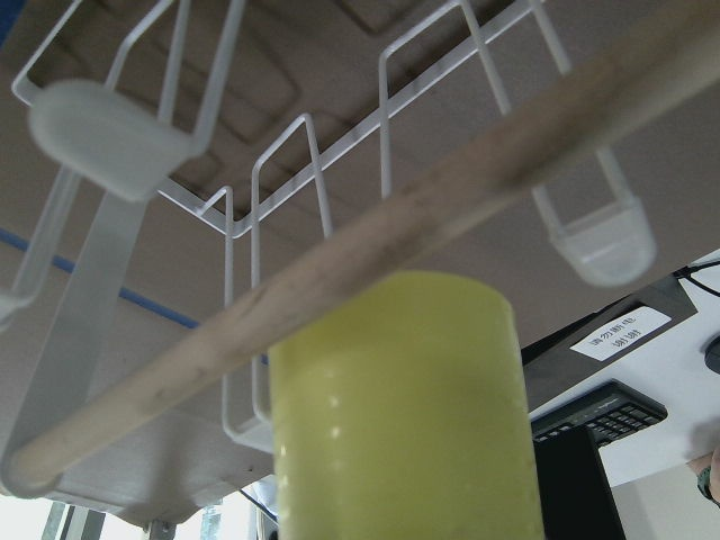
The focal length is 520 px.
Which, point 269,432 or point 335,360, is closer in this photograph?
point 335,360

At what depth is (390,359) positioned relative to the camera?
11.0 centimetres

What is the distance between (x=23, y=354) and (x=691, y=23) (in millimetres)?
464

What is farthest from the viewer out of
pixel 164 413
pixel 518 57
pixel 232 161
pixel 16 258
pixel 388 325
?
pixel 164 413

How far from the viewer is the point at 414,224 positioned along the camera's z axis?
0.093 metres

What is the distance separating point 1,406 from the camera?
0.457 metres

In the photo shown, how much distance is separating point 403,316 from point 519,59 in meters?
0.191

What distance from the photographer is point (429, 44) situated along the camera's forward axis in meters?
0.241

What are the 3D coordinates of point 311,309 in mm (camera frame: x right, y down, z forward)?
(-10, 9, 106)

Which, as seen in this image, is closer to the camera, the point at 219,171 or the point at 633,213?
the point at 633,213

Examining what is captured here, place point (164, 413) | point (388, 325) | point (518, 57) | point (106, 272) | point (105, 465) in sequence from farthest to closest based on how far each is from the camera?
point (105, 465) > point (164, 413) > point (518, 57) > point (106, 272) > point (388, 325)

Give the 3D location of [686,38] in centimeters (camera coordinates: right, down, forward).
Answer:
(4.5, -3.2, 7.1)

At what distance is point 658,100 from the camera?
2.96 inches

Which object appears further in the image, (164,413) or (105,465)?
(105,465)

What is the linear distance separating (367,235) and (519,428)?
0.199 feet

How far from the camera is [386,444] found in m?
0.105

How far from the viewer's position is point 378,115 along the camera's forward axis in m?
0.261

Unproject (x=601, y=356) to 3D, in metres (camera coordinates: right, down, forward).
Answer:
(0.238, 0.087, 0.516)

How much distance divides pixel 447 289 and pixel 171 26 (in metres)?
0.189

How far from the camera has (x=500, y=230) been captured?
0.335m

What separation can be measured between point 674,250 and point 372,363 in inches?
12.94

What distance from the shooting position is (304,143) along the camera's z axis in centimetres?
27.8

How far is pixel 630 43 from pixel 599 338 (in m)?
0.467
